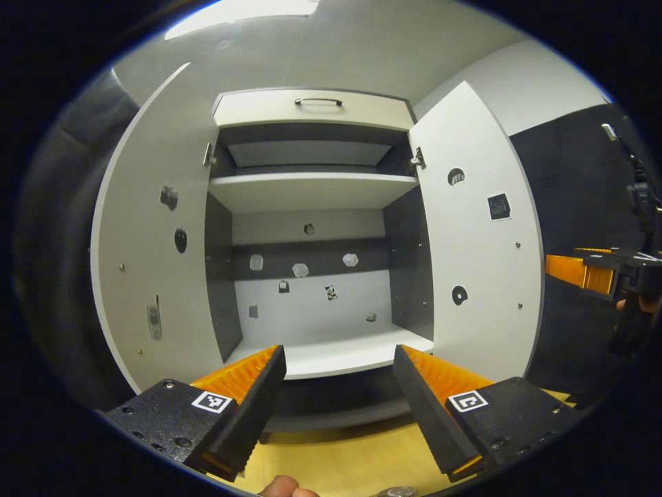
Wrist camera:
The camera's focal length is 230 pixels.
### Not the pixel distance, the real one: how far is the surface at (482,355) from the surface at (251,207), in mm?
That's roughly 654 mm.

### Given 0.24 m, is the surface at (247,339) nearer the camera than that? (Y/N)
N

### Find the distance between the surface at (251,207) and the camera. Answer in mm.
It's about 579 mm away.

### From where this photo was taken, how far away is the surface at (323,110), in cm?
The surface at (323,110) sits about 41.0 cm away.

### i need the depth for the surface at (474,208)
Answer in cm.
I'd estimate 29.6 cm.

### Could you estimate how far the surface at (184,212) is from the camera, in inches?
Its depth is about 10.9 in.

